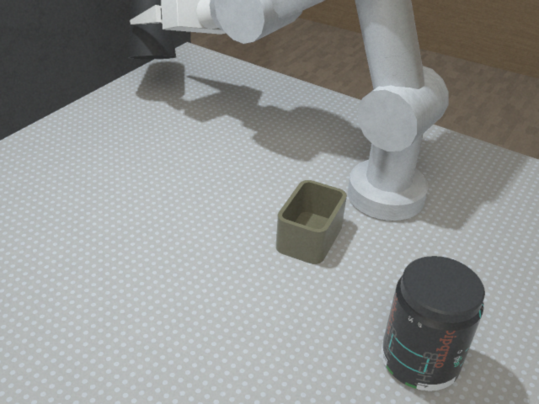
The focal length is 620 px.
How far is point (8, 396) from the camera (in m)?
0.623
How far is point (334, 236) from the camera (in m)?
0.817
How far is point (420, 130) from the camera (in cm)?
77.0
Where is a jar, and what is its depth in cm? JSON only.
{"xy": [432, 322], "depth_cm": 58.4}
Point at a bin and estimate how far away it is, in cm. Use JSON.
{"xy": [313, 214], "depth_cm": 86.2}
